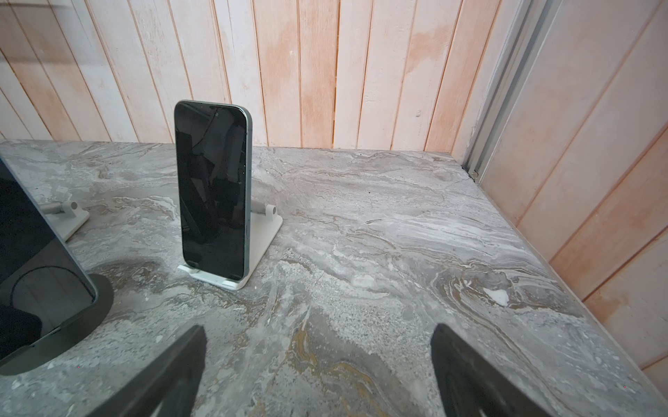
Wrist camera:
- Is it left or right that the black round-based stand near 56,342 needs to move in order to be horizontally centred in the image?
= right
- Seen from the wrist camera, is moving the phone stand near 265,220 toward the black round-based stand near 56,342 a move to the right or to the left?
= left
- Vertically in the image, from the black round-based stand near 56,342 to the phone stand near 265,220: up or down?
= up
